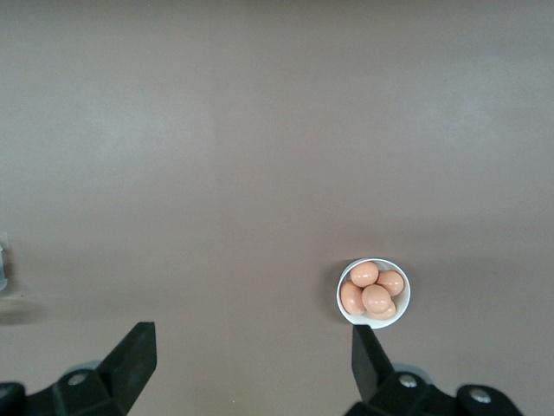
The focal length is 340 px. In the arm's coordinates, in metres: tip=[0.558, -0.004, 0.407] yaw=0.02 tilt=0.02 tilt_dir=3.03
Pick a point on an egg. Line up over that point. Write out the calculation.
Egg: at (364, 275)
Where the gripper would land: (275, 217)
Error right in the picture ≈ 0.141 m
Error up in the picture ≈ -0.087 m
Picture right, in the arm's axes = (cos(yaw), sin(yaw)) = (cos(0.02), sin(0.02)) = (1.000, 0.020)
Picture up, in the arm's axes = (-sin(yaw), cos(yaw)) = (-0.020, 1.000)
Move = error right * picture right + error up * picture up = 0.141 * (1.000, 0.020) + (-0.087) * (-0.020, 1.000) = (0.143, -0.084) m
Goal = tip + move = (0.558, -0.004) + (0.143, -0.084) = (0.701, -0.088) m
Length of the move = sqrt(0.143^2 + (-0.084)^2) = 0.166 m
Lined up before moving (within 0.02 m)? 0.166 >= 0.02, so no
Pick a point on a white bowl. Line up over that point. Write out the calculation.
White bowl: at (383, 264)
Where the gripper would land: (275, 217)
Error right in the picture ≈ 0.178 m
Error up in the picture ≈ -0.078 m
Picture right, in the arm's axes = (cos(yaw), sin(yaw)) = (cos(0.02), sin(0.02)) = (1.000, 0.020)
Picture up, in the arm's axes = (-sin(yaw), cos(yaw)) = (-0.020, 1.000)
Move = error right * picture right + error up * picture up = 0.178 * (1.000, 0.020) + (-0.078) * (-0.020, 1.000) = (0.180, -0.074) m
Goal = tip + move = (0.558, -0.004) + (0.180, -0.074) = (0.738, -0.078) m
Length of the move = sqrt(0.180^2 + (-0.074)^2) = 0.195 m
Lined up before moving (within 0.02 m)? 0.195 >= 0.02, so no
